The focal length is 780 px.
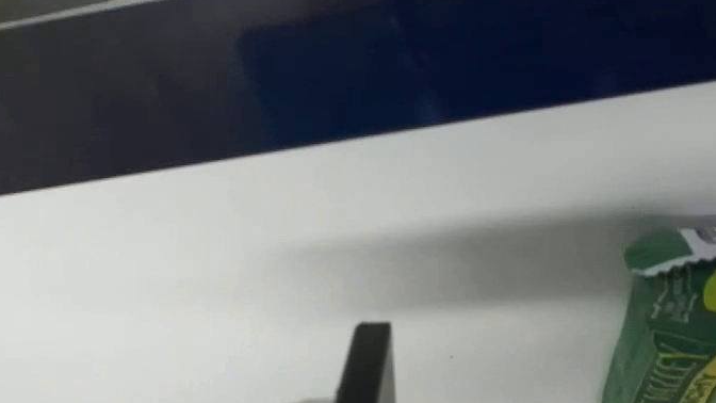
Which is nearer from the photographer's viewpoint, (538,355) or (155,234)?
(155,234)

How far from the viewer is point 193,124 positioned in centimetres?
18.7

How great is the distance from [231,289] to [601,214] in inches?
3.82

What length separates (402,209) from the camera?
18.3 centimetres

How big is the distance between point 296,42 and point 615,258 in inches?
3.81

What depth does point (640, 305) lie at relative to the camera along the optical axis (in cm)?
18.4

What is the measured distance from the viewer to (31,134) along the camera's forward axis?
0.658ft

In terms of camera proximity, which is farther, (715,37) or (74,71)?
(74,71)

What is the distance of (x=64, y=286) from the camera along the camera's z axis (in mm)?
210

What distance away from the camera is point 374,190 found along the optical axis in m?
0.179

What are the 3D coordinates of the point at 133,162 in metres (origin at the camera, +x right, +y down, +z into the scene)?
(-0.049, -0.008, 0.183)

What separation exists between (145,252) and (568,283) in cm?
10.7

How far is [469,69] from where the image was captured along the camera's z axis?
0.573ft

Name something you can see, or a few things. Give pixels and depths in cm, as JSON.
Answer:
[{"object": "green granola bar", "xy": [705, 365], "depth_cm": 18.3}]

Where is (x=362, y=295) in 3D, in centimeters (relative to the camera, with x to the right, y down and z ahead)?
(0.2, 2.5, 20.8)

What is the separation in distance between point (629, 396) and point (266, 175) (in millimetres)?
118

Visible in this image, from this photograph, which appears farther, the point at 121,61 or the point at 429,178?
the point at 121,61

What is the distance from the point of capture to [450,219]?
185 mm
